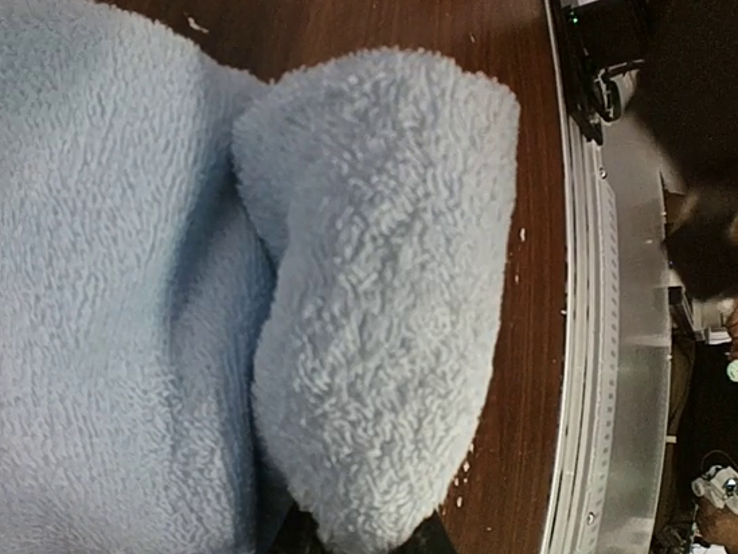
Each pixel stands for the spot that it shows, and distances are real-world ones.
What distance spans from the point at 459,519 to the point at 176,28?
0.645ft

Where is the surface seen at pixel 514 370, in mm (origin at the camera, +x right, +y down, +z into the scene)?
(69, 44, 205)

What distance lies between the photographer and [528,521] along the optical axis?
0.21 m

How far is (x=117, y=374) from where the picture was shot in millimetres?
67

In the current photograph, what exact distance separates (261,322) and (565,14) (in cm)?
39.3

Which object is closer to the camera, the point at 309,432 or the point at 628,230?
the point at 309,432

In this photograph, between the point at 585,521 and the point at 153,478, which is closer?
the point at 153,478

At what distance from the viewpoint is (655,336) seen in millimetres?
512

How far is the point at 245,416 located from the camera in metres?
0.08

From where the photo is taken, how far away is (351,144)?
0.07 meters

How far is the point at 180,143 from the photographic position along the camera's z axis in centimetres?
7.5

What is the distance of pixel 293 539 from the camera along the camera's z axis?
2.78 inches

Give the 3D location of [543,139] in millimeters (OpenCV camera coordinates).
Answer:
(110, -86, 262)

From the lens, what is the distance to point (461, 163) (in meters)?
0.07

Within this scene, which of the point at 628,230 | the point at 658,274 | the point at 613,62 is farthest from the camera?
the point at 658,274

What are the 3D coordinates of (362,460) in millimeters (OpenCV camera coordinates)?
(-1, 30, 70)

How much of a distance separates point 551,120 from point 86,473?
31.2cm

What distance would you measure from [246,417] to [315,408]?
0.02 m

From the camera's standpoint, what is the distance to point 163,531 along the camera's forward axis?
0.07 m

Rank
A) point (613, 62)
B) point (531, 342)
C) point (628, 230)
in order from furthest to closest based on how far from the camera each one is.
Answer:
point (628, 230) → point (613, 62) → point (531, 342)

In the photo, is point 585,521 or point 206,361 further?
point 585,521

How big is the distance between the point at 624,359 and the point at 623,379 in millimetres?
19
